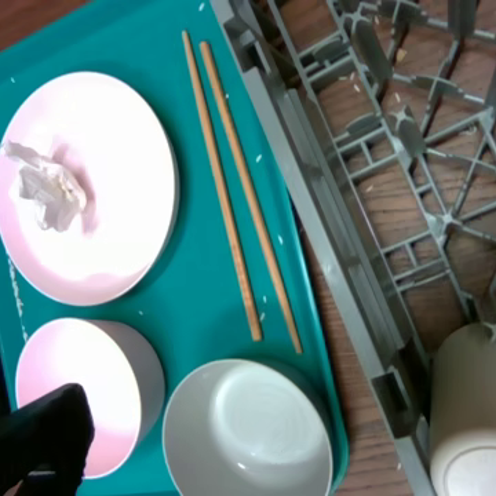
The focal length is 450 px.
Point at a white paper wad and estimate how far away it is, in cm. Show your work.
Position in the image: (44, 186)
Endpoints: (16, 142), (70, 220)
Apparent span = √((70 - 16)² + (220 - 142)²) = 95 px
Physical span ≈ 8.1 cm
Depth = focal length × physical span / apparent span = 450 × 8.1 / 95 = 38.4 cm
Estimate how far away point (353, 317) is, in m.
0.205
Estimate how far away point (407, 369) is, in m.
0.233
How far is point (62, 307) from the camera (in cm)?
39.2
